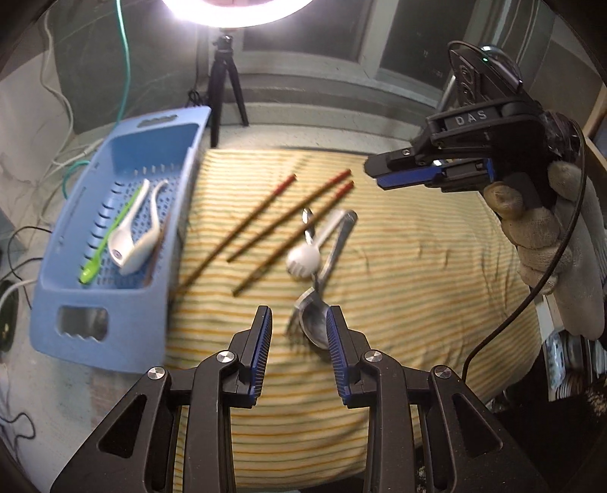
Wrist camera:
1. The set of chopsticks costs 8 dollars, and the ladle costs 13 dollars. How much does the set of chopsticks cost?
The set of chopsticks costs 8 dollars.
2. What's the range from the camera to the tangled spoons @ (315, 326)? No need to be exact. Say it as you would aloud.
twenty centimetres
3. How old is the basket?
Can't tell from the photo.
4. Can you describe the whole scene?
A table covered with a striped yellowish cloth holds chopsticks and a small pile of utensils, with a blue plastic basket containing more utensils on the left. A gloved hand holds a black gripper on the right, and another gripper's jaws reach in from the bottom. A bright light and a black tripod stand at the back near a window.
5. Work out how far the blue basket @ (125, 303) is from the camera's viewpoint. No need to be exact. Say it as you would aloud.
fourteen centimetres
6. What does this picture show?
It shows two black grippers over a table with a striped cloth, where chopsticks and other utensils lie beside a blue basket.
